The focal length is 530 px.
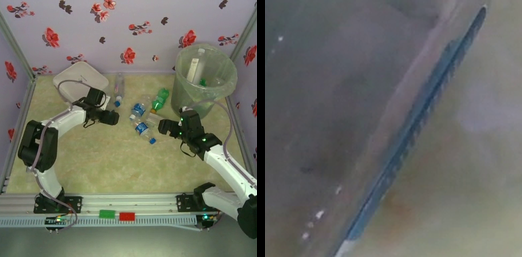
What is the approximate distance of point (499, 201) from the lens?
0.160 metres

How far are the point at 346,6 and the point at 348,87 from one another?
0.017m

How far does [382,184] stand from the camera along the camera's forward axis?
0.117 metres

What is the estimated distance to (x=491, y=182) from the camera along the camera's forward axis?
0.161 meters

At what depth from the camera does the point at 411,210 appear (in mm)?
160

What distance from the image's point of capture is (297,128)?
0.110m

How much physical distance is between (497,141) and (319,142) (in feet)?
0.231

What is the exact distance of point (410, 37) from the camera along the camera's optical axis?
0.368ft

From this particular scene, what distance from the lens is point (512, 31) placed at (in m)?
0.166

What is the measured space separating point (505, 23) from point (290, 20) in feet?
0.264

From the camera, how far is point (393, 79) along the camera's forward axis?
112 millimetres

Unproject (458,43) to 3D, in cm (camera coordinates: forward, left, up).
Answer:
(11.7, -1.5, 1.9)

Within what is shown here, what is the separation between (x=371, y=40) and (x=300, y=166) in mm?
30

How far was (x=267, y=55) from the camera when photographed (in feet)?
0.358

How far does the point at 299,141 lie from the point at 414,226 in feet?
0.204

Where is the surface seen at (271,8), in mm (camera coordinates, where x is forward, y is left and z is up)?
(110, 24, 24)

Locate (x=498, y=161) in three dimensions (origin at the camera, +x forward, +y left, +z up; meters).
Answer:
(0.162, -0.033, -0.010)
